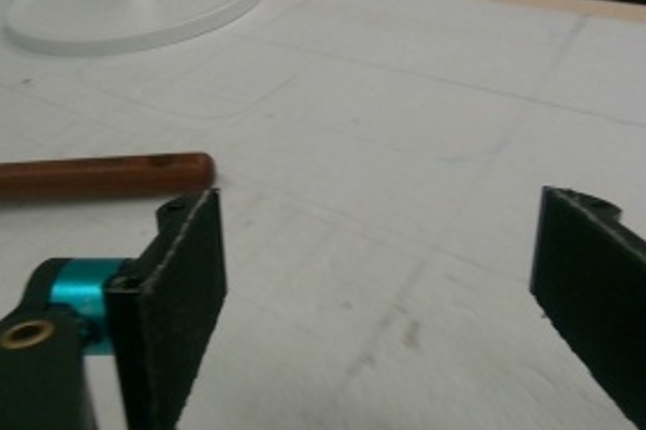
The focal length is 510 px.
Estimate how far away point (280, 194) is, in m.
0.224
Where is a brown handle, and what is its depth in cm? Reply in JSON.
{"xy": [159, 175], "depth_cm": 21.9}
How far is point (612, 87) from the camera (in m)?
0.274
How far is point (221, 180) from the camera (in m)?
0.235
